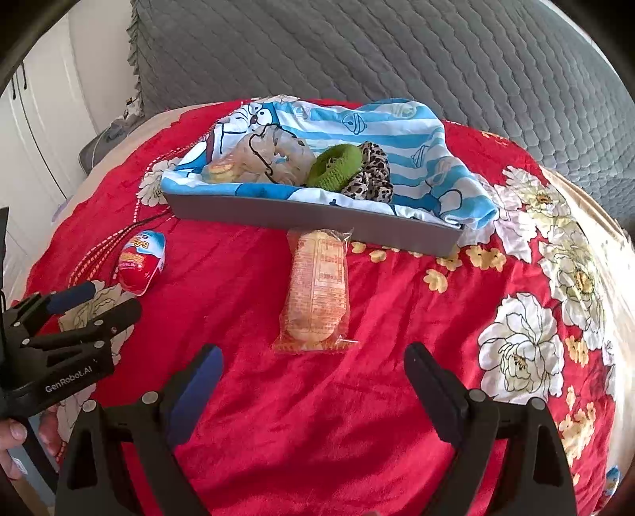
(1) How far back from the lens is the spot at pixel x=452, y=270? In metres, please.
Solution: The camera is 0.187m from the spot at pixel x=452, y=270.
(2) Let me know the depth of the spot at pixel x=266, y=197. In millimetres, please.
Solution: That's 194mm.
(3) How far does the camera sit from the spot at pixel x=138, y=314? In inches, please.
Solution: Roughly 5.9in from the viewpoint.
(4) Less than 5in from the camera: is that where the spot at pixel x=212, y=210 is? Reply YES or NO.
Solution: NO
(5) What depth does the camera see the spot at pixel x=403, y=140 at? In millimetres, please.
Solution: About 286mm from the camera.
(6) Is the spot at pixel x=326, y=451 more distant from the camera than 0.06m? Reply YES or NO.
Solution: YES
